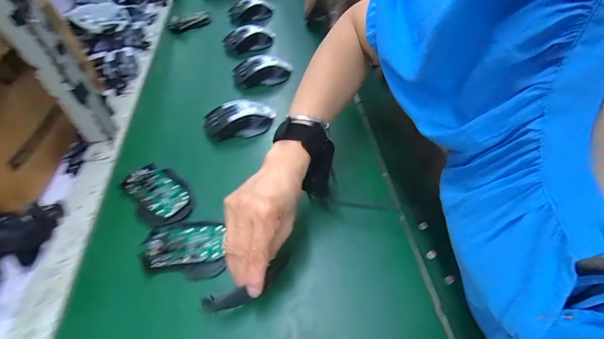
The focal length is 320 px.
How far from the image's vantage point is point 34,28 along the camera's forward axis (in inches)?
15.12

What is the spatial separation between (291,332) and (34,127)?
439mm

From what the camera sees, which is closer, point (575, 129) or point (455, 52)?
point (575, 129)

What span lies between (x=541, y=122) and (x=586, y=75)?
0.104 ft

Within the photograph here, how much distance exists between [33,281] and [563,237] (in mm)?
514

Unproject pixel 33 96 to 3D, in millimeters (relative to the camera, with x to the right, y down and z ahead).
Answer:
(-368, -100, 435)

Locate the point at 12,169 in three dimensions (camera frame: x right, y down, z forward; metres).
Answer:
(-0.378, 0.000, 0.413)

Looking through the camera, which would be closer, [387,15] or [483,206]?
[483,206]

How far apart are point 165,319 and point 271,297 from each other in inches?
4.78

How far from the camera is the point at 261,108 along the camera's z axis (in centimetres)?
54.6

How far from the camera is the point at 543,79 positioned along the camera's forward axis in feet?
0.611

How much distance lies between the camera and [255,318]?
0.334 meters

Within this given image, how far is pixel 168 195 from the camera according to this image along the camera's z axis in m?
0.441

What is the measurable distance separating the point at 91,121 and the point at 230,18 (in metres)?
0.454

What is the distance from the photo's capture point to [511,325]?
0.705 ft

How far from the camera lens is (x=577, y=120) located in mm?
173

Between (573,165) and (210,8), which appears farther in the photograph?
(210,8)

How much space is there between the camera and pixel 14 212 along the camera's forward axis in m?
0.434

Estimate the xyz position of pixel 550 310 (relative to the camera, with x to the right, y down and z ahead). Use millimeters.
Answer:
(149, 85, 190)

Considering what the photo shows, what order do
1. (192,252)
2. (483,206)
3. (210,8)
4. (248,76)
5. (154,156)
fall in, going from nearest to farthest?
(483,206) < (192,252) < (154,156) < (248,76) < (210,8)

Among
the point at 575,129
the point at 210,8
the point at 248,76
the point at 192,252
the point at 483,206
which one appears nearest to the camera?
the point at 575,129

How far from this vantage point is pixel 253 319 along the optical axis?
333 mm

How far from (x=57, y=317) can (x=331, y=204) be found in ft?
1.094
